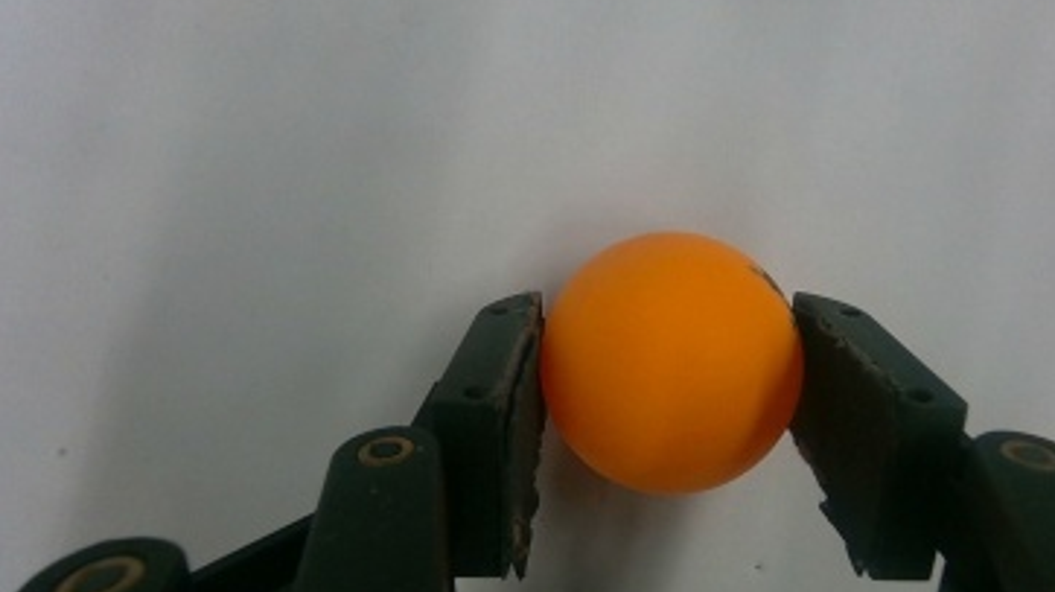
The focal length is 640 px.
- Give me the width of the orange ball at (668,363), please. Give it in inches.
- 1.4 inches
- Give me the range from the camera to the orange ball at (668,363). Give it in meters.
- 0.077 meters
